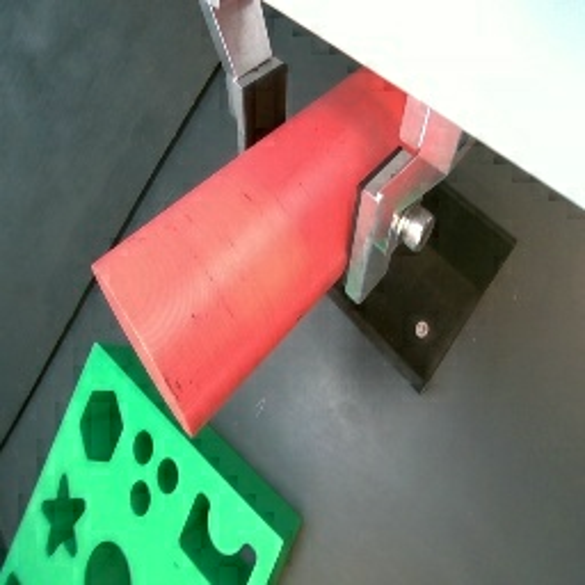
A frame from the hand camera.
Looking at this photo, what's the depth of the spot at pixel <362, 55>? Approx. 3 in
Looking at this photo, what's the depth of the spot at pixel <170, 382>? Approx. 4 in
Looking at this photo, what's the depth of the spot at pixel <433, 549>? Approx. 11 in
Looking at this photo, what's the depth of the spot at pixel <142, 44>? Approx. 15 in
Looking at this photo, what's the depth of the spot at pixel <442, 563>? Approx. 11 in
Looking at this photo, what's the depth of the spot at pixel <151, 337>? Approx. 4 in
